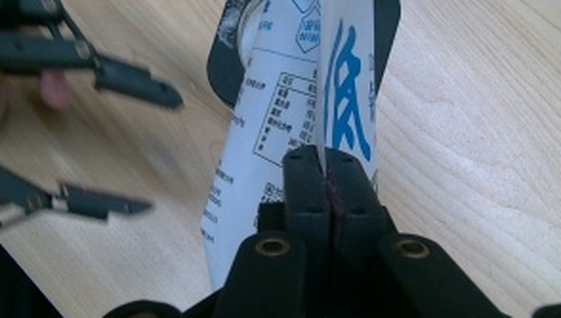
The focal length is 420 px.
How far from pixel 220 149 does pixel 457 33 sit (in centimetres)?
16.5

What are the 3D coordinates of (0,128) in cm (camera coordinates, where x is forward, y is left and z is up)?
(25.9, 17.4, 1.9)

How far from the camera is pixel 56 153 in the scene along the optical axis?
257mm

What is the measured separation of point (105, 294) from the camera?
0.25 m

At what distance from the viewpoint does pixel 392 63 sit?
260 mm

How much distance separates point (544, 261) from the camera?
0.831 feet

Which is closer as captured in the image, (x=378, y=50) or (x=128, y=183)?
(x=378, y=50)

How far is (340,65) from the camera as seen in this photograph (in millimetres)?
118

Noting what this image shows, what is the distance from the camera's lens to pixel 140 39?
261 millimetres

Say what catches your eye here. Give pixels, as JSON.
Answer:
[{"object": "white printed pouch", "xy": [300, 82]}]

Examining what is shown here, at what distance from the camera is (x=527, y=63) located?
0.26 metres

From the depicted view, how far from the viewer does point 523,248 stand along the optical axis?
0.25 m

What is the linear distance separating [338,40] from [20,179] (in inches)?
5.42

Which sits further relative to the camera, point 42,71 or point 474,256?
point 474,256

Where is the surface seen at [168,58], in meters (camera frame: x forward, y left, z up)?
(0.261, 0.070, 0.063)

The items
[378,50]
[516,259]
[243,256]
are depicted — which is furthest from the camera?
[516,259]

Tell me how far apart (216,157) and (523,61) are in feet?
0.66

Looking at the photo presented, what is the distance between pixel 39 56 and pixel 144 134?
91 mm
